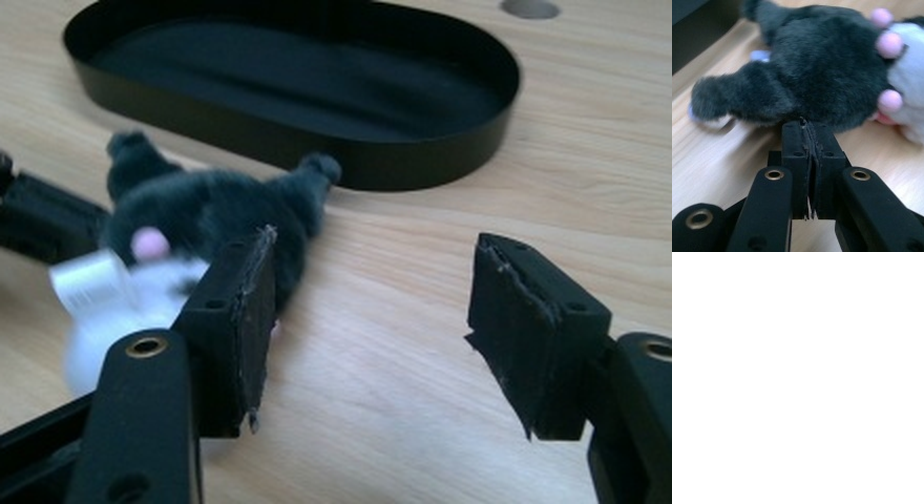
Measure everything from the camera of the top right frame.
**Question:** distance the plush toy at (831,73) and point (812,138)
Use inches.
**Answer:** ~1.5 in

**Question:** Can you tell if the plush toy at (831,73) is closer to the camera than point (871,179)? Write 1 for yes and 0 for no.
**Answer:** 0

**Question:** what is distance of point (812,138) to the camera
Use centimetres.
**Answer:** 8.2 cm.

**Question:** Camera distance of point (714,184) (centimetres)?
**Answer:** Looks like 11.1 cm.

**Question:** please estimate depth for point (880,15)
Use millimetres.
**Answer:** I'd say 118 mm.

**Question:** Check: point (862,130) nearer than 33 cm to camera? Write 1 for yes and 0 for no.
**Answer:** 1

